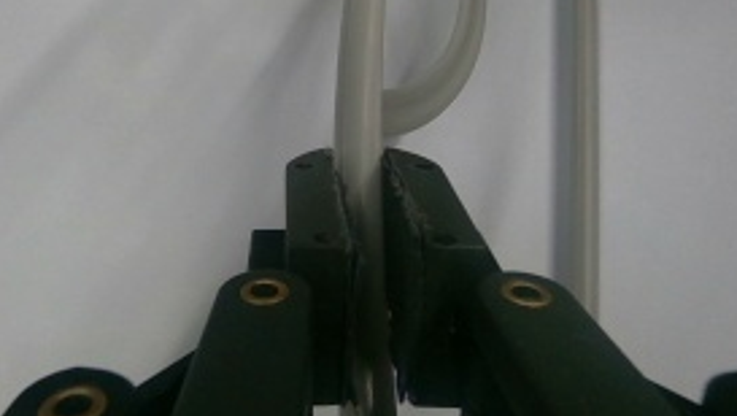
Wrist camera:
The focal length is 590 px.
Compute the norm of the vector from pixel x=9, y=214 to pixel x=543, y=212. Measure in cm. No need to be exact. Tell me briefly. I get 17 centimetres.
Checking: how far is pixel x=79, y=85 from my camera right now? Measure in cm. No need to be exact. Tell me briefly. Somewhere near 21 centimetres.
which is nearer, pixel x=301, y=222 or pixel x=543, y=212
Tell me briefly. Pixel x=301, y=222 is the nearer one.
How much distance separates the camera from pixel x=406, y=371? Measure in cm. No need to be exact. Tell me briefly. Close to 8 centimetres.
Tell me how far it is between pixel x=301, y=222 and pixel x=36, y=20. Measure in cm. No need to be exact. Tell me briefly. Somewhere around 20 centimetres.
